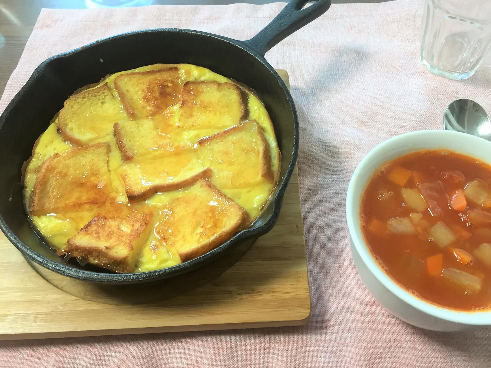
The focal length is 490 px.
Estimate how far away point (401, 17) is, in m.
0.42
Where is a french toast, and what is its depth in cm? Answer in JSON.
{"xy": [151, 168], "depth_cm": 30.5}
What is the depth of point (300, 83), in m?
0.38
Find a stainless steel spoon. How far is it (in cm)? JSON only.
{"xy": [482, 129], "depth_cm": 33.4}
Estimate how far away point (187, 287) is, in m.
0.27
